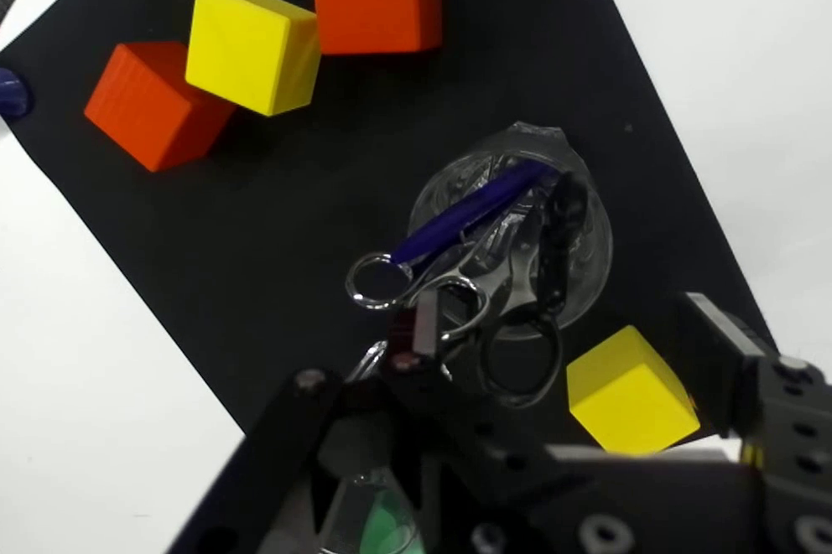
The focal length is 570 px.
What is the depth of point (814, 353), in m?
0.331
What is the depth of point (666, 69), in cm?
29.3
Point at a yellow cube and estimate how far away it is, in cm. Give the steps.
Location: (254, 37)
Opposite edges: (190, 42), (318, 60)
Size in pixels = sqrt((318 - 190)^2 + (60 - 42)^2) = 129 px
Real size ≈ 6.4 cm
Depth = focal length * real size / size in pixels = 570 * 6.4 / 129 = 28.3 cm
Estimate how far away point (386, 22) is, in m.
0.263
